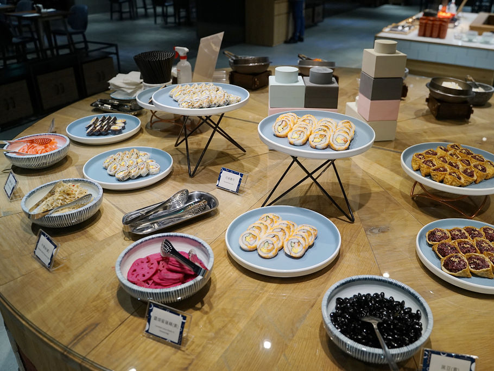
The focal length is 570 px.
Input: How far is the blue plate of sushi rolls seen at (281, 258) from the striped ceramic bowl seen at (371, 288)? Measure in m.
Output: 0.24 metres
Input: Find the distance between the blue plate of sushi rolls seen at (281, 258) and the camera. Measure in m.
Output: 1.41 metres
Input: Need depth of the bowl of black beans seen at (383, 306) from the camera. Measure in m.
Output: 1.19 metres
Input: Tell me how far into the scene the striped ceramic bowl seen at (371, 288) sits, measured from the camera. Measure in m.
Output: 1.29 metres
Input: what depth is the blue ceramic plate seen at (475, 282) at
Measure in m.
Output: 1.35 metres
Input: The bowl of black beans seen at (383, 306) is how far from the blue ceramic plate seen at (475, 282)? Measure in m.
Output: 0.30 metres
